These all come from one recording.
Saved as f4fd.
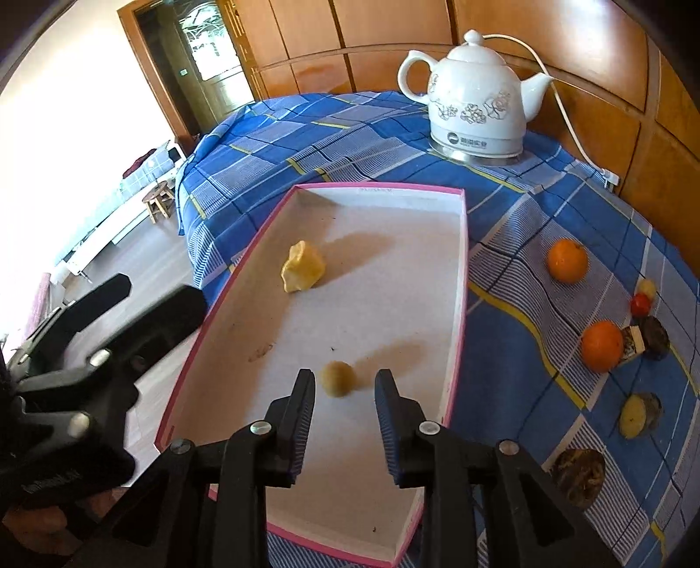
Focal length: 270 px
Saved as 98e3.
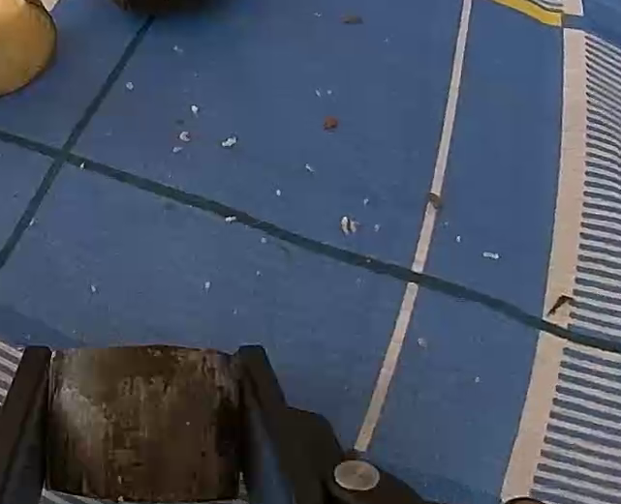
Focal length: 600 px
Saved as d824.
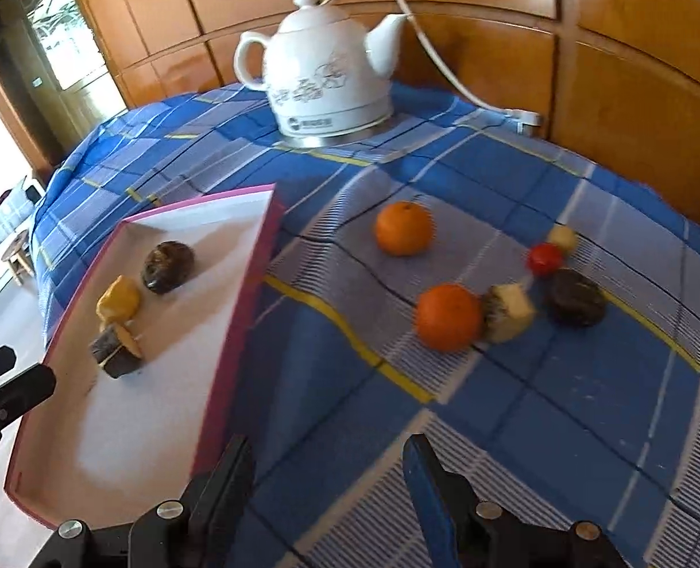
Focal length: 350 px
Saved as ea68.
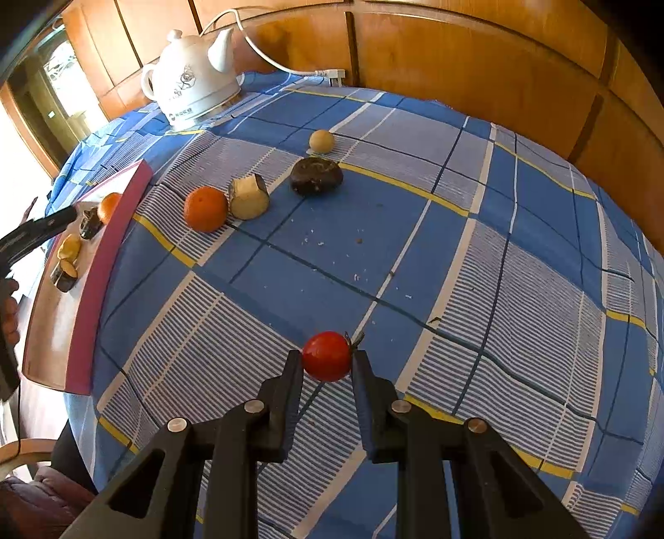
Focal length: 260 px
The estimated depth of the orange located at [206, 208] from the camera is 6.8 inches.
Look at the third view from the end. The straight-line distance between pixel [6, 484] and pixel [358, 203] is 4.0 inches.
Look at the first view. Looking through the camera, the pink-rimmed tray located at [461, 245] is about 7.6 inches away.
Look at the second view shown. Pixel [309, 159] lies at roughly 5.9 inches from the camera.
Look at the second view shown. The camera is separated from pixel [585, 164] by 6.2 inches.
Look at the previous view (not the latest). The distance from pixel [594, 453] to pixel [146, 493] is 10.4 inches.
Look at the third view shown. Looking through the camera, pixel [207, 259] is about 11.1 inches away.
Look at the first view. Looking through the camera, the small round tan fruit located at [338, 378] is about 6.5 inches away.
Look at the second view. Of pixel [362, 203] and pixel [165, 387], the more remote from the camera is pixel [362, 203].
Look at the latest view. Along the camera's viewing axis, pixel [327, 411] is 5.2 inches out.
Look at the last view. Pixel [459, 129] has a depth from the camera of 9.3 inches.
